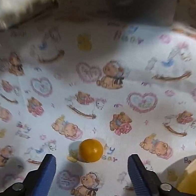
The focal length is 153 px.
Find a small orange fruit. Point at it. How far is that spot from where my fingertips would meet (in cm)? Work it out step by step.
Where the fingertips would meet: at (93, 159), depth: about 12.9 cm
Small orange fruit: at (91, 150), depth: about 17.6 cm
Ahead = object depth - fingertip depth = 17.6 - 12.9 = 4.7 cm
Right of the fingertips: about -0.2 cm
Down from the fingertips: about 0.2 cm
Distance = sqrt(ahead^2 + right^2 + down^2) = sqrt(4.7^2 + (-0.2)^2 + 0.2^2) = 4.7 cm
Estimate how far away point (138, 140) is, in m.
0.203
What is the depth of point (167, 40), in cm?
11.6
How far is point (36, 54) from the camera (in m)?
0.161
